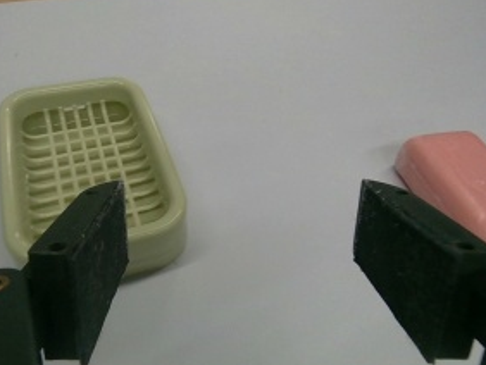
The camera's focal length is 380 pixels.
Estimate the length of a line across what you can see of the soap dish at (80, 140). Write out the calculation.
True size ≈ 8.5 cm
Edge pixels: (2, 184), (176, 172)
Size in pixels = sqrt((176 - 2)^2 + (184 - 172)^2) = 174 px
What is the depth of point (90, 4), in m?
0.358
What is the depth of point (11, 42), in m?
0.307
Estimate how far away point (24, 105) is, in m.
0.223
